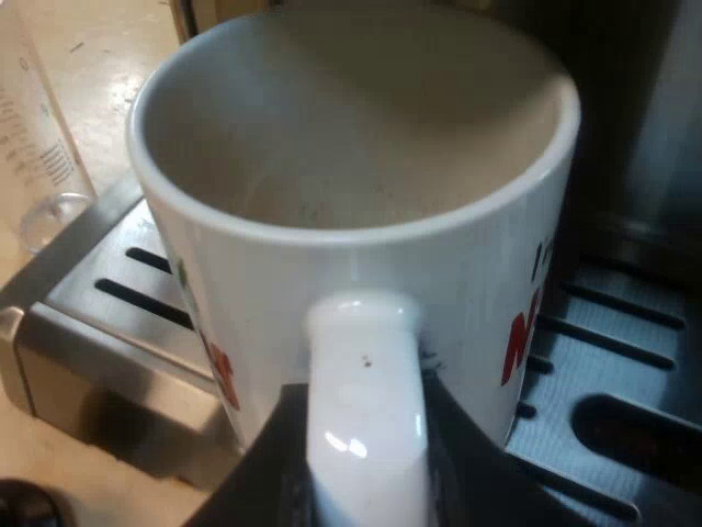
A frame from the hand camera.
the surface at x=496, y=109 depth (from camera) (inches): 6
the surface at x=336, y=93 range from camera (inches): 6
more distant: the drip tray at pixel x=121, y=275 or the handle at pixel x=364, y=395: drip tray
nearer the camera, the surface at x=44, y=296 or the mug at pixel x=351, y=165: mug at pixel x=351, y=165
